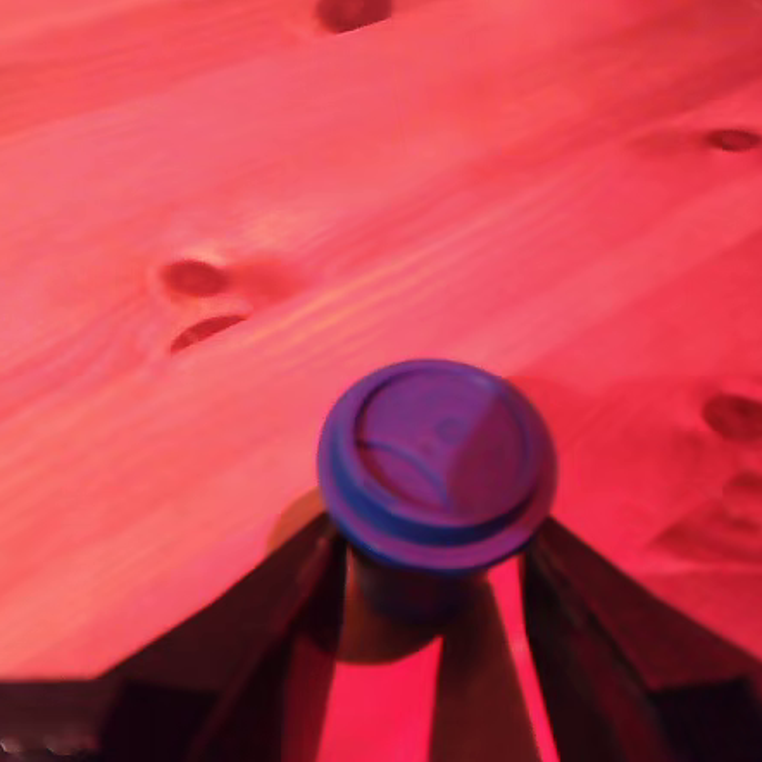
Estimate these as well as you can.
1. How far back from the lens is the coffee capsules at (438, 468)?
Maybe 0.102 m.
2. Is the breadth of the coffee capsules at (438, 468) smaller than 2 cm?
No.
